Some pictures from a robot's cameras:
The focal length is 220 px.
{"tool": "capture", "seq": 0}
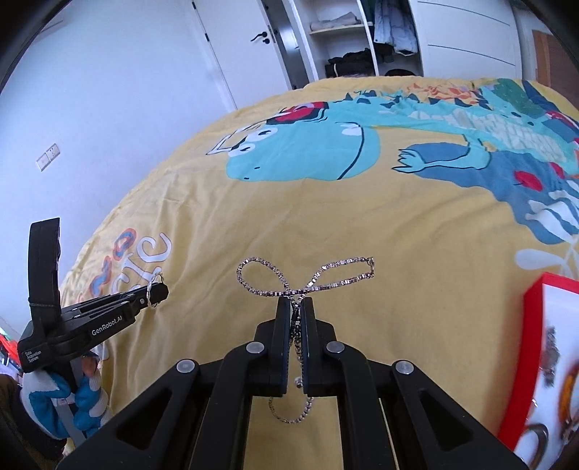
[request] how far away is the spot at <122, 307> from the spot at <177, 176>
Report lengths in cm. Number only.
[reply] 47.2
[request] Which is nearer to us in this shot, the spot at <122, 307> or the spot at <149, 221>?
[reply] spot at <122, 307>
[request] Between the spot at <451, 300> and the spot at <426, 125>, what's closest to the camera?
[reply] spot at <451, 300>
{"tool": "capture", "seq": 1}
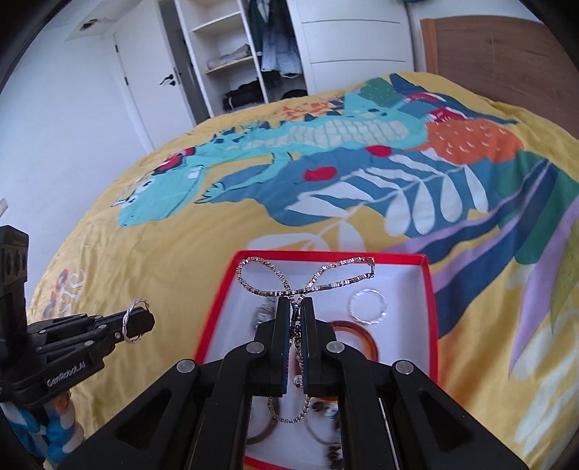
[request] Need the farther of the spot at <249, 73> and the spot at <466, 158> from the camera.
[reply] spot at <249, 73>
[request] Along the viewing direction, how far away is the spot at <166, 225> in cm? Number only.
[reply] 39.1
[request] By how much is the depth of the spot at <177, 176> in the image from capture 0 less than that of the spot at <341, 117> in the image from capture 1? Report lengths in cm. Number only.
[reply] 9.1
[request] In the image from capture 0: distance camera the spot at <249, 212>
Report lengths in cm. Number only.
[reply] 30.3
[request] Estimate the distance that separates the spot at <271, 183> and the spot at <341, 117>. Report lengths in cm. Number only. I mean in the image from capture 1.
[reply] 39.4
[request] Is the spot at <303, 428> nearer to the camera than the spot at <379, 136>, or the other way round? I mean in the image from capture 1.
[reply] spot at <303, 428>
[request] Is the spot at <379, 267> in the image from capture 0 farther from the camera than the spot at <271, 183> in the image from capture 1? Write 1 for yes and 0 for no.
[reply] 0
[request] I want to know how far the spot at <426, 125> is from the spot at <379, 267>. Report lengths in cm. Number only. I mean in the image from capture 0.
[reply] 35.7
